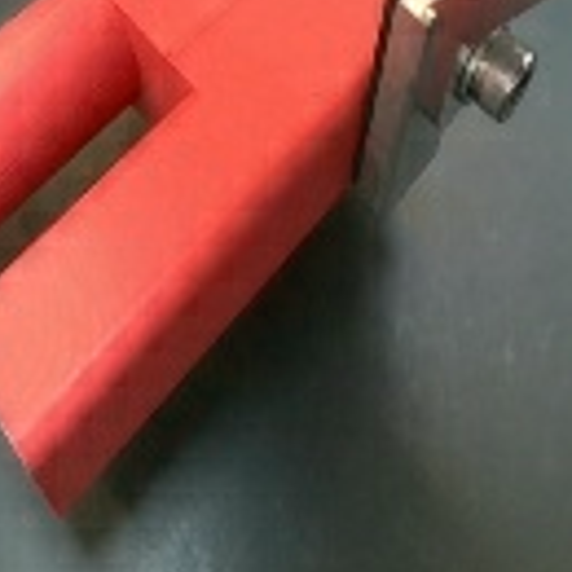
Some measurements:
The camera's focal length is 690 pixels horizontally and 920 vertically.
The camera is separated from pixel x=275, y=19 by 4.9 in.
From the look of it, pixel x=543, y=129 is 6.8 in from the camera.
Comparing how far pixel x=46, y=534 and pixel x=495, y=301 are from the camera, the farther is pixel x=495, y=301.
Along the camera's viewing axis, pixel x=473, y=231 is 6.4 in out.
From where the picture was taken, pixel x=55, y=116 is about 4.9 in away.
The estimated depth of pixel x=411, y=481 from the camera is 5.5 in.
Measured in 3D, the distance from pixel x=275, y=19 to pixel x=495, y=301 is 2.7 in.
